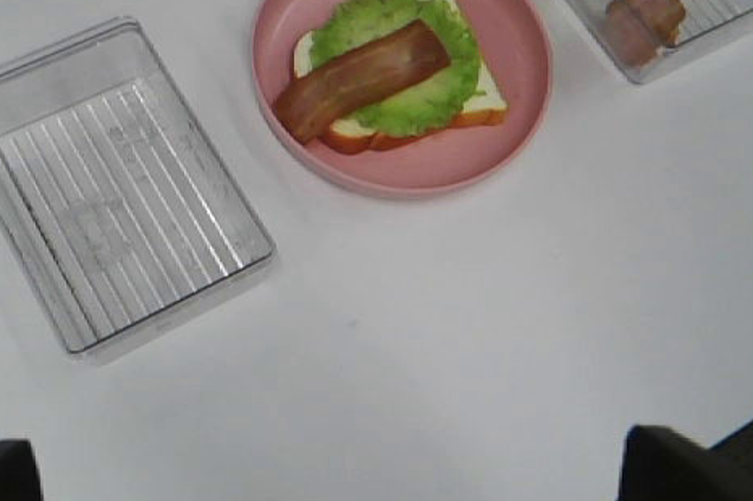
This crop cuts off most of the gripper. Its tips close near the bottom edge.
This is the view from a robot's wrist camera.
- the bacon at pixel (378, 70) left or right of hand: right
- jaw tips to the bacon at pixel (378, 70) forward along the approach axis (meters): 0.44
